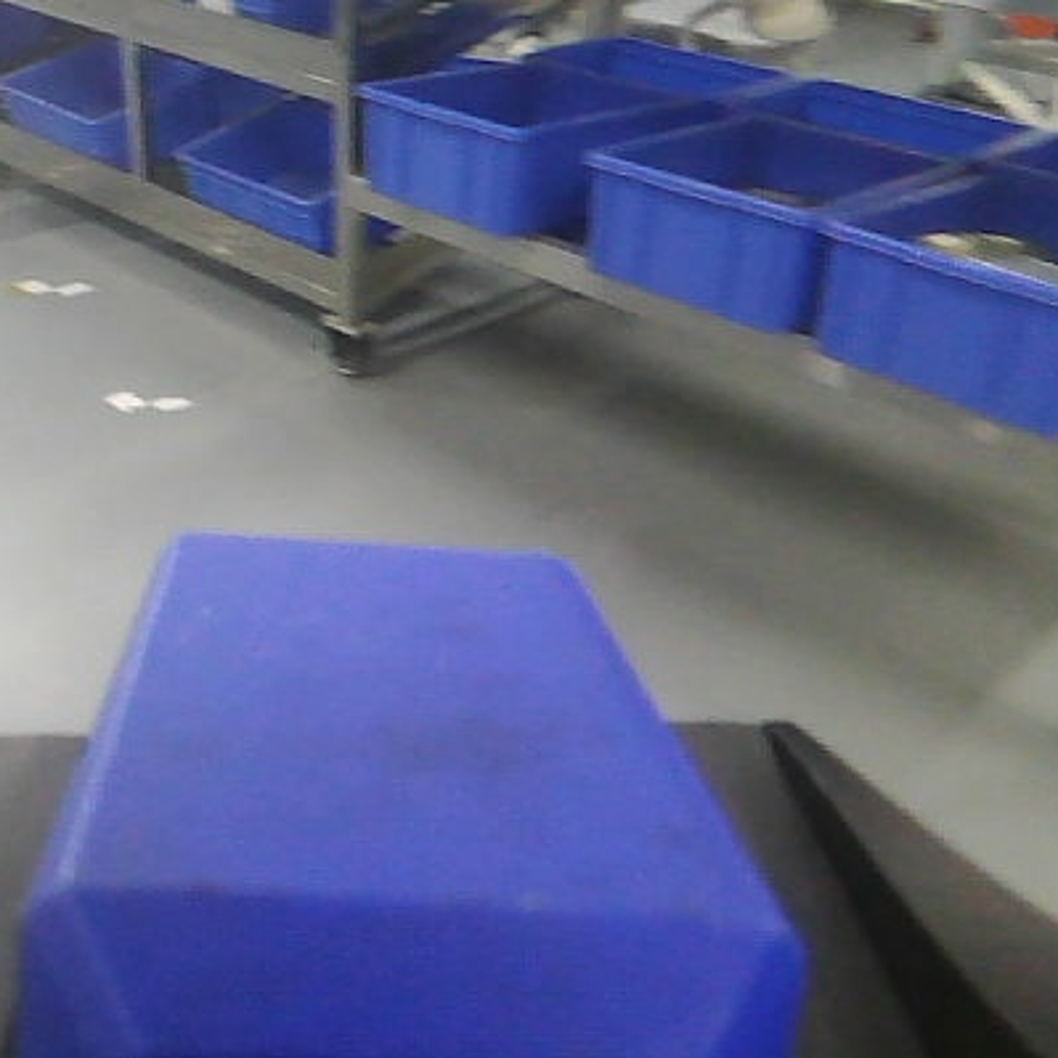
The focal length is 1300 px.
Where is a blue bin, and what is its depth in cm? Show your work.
Pixel: (391, 873)
Edges: (51, 837), (735, 837)
Span in the image = 735 − 51 = 684 px
Real span ≈ 4.3 cm
Distance = focal length × real span / span in the image = 1300 × 4.3 / 684 = 8.2 cm
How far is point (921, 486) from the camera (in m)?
2.13
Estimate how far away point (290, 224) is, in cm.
246.5
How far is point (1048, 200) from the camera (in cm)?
178.8
